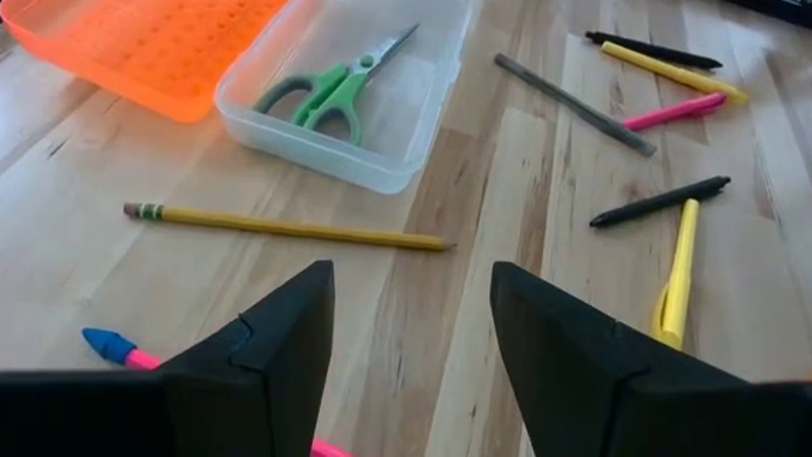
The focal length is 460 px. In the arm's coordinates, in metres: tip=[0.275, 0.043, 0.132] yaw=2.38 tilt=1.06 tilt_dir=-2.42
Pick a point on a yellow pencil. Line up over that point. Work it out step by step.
Yellow pencil: at (287, 228)
Going straight down, the gripper lands at: (353, 433)
Offset right in the image ≈ -0.043 m
Offset up in the image ≈ 0.105 m
Image right, in the arm's axes = (cos(yaw), sin(yaw)) = (cos(2.38), sin(2.38)) = (-0.724, 0.690)
Image up, in the arm's axes = (-sin(yaw), cos(yaw)) = (-0.690, -0.724)
Move = offset right × image right + offset up × image up = -0.043 × (-0.724, 0.690) + 0.105 × (-0.690, -0.724) = (-0.041, -0.106) m
New position = tip + move = (0.275, 0.043) + (-0.041, -0.106) = (0.234, -0.063) m
Length of the move = √((-0.041)² + (-0.106)²) = 0.114 m
Lined up before moving (within 0.02 m)? 0.114 ≥ 0.02, so no
